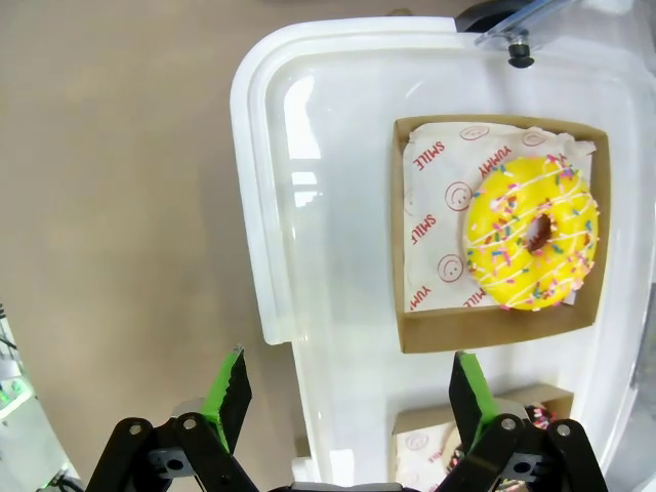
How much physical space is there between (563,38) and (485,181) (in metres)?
0.10

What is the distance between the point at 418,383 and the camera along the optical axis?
21.6 centimetres

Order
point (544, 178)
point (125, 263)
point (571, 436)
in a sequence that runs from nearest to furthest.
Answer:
1. point (571, 436)
2. point (544, 178)
3. point (125, 263)

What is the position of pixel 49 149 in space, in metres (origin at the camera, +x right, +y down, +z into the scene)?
(-0.175, -0.070, 0.192)

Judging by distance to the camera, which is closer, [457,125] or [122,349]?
[457,125]

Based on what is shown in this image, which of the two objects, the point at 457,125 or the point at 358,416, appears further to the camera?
the point at 358,416

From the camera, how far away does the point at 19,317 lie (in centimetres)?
22.5

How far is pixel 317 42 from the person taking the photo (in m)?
0.16

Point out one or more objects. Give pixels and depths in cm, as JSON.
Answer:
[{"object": "yellow donut", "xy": [533, 231], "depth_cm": 18.1}, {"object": "white paper liner", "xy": [436, 219], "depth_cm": 19.3}]

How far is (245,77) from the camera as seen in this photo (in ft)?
0.55

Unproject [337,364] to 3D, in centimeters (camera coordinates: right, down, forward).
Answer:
(1.1, 6.3, 21.4)

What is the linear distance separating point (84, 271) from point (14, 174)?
0.09 m

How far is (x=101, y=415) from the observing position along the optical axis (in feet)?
0.79

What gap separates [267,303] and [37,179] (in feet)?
0.58

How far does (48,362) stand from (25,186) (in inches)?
5.40

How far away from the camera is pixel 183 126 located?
0.604ft

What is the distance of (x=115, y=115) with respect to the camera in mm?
184

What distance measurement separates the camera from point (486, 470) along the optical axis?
2.71 inches
